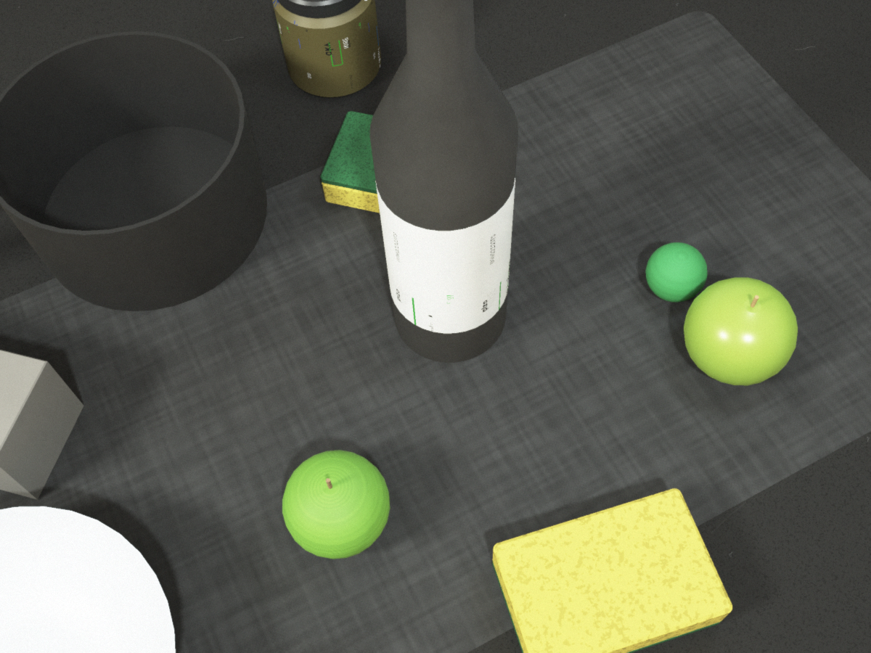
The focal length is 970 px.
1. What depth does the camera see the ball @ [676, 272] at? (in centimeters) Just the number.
62.4
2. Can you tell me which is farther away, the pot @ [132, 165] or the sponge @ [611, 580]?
pot
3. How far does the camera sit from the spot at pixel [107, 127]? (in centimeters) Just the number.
72.5
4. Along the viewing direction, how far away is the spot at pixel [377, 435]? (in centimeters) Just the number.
61.3
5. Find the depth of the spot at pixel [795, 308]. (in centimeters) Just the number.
65.0
